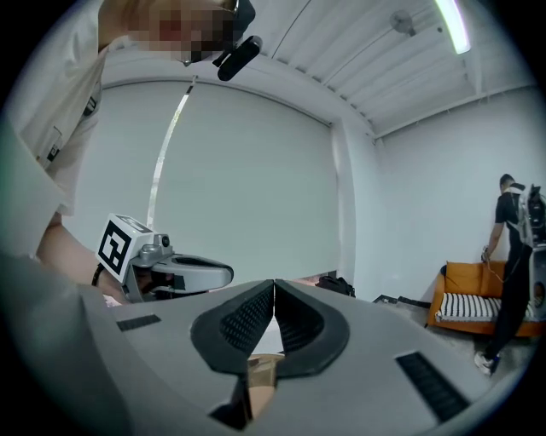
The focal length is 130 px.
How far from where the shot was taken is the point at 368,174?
1480 mm

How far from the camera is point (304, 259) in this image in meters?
1.182

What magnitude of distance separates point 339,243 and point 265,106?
1.751m

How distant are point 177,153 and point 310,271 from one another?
1.550 m

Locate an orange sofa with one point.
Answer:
[470, 302]

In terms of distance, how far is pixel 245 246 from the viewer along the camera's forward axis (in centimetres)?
95.8

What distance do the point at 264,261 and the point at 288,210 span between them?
1.597 feet

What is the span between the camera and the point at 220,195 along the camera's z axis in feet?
2.956

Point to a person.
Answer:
[512, 255]

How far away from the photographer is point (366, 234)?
133.6 cm

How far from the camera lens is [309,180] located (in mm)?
1271

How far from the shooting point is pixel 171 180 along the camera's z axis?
2.448 ft

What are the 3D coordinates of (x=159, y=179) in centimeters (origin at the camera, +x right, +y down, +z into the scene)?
(-82.1, -27.9, 70.9)

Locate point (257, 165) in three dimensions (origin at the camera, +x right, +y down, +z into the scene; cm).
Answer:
(-15.9, -45.0, 104.0)

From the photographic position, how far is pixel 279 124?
116.8 cm

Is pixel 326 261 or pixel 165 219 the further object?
pixel 326 261

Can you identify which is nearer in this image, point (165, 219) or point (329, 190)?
point (165, 219)

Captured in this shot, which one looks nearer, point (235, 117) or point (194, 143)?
point (194, 143)

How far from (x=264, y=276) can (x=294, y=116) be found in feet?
5.676
